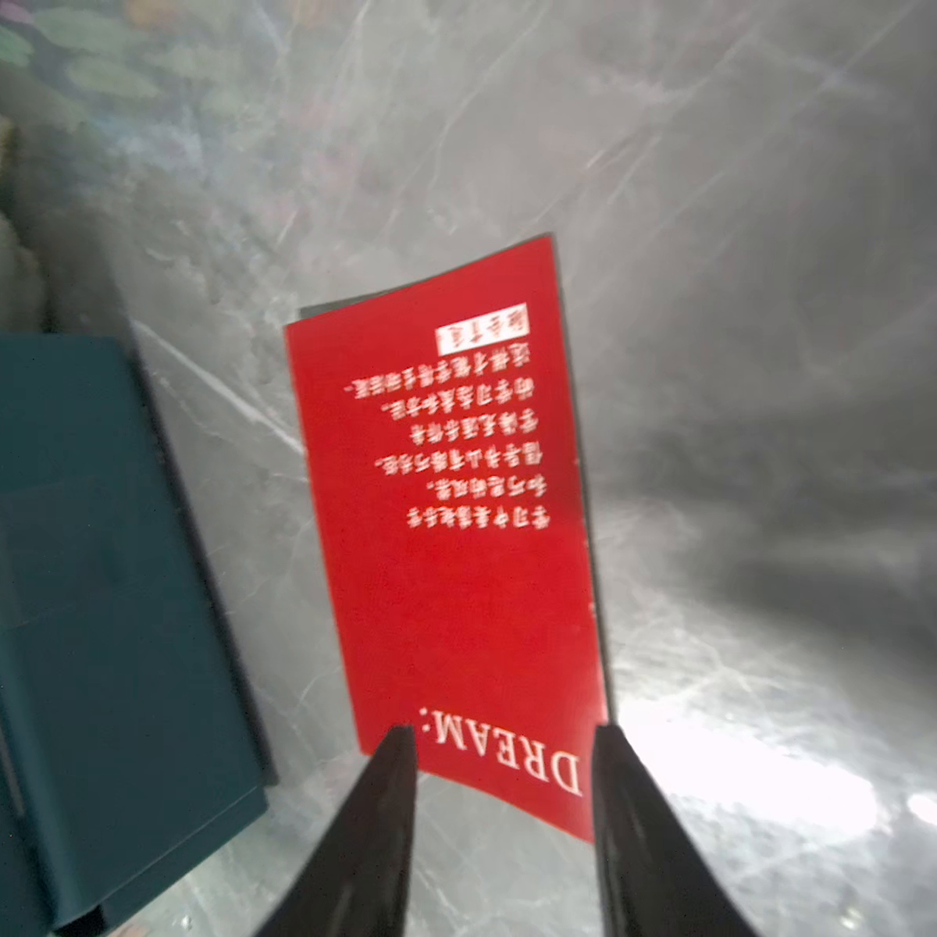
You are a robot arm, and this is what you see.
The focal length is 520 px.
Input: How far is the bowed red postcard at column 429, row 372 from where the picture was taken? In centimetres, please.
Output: 14.8
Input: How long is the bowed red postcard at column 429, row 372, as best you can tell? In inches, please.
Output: 5.5
